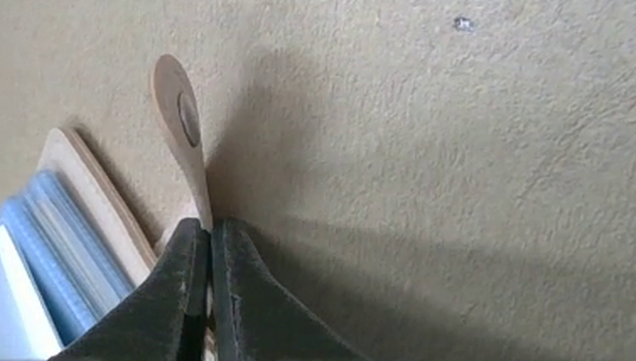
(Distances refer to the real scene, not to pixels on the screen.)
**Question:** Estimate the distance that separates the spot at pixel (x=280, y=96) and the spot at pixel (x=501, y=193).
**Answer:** 4.4 centimetres.

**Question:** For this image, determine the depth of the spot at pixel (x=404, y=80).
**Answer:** 12.2 centimetres.

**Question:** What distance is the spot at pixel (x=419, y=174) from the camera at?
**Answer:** 12.4 centimetres.

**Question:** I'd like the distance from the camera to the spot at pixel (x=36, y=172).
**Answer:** 17.5 centimetres.

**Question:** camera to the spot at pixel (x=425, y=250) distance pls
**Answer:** 12.7 centimetres.

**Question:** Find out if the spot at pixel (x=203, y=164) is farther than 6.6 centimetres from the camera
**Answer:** Yes.

